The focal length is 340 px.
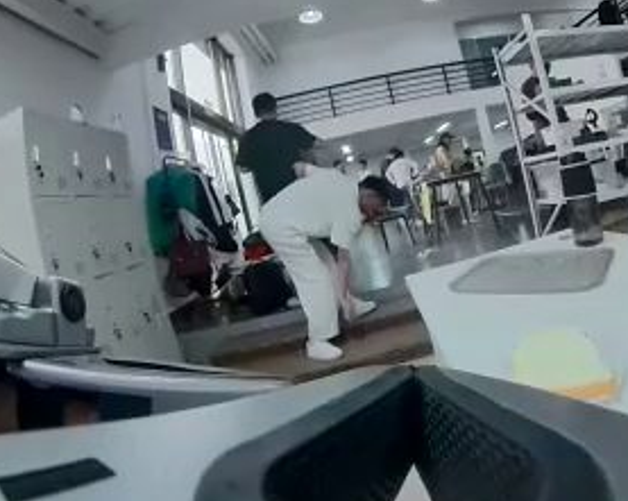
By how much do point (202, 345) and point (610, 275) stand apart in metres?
2.936

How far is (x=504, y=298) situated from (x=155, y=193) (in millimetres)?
3168

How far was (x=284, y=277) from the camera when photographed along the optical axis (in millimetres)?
3093

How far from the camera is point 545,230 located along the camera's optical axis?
225.5 cm

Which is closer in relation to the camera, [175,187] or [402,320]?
[402,320]

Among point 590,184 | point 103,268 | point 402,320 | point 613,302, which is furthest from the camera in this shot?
point 402,320

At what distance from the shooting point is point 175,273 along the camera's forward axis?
3.079 metres

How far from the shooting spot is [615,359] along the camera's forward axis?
315mm

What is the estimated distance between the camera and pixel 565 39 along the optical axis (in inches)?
67.32

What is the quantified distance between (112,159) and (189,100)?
3.213 metres

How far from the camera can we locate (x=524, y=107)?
2.132m

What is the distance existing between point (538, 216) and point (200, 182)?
122.91 inches

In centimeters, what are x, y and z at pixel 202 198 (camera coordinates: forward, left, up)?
(342.1, 109.3, 48.6)

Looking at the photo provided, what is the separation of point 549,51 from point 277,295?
9.941ft

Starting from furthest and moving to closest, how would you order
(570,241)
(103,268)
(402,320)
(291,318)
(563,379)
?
(291,318), (402,320), (103,268), (570,241), (563,379)

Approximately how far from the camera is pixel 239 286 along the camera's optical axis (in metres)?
3.174

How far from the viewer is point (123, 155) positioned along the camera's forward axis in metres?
2.322

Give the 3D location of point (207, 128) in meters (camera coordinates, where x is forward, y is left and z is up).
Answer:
(5.593, 1.824, 1.951)

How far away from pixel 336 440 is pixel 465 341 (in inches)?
20.59

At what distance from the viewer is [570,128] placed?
6.387ft

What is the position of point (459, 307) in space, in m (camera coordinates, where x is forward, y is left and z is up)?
(0.674, -0.295, -0.126)

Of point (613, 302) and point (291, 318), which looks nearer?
point (613, 302)
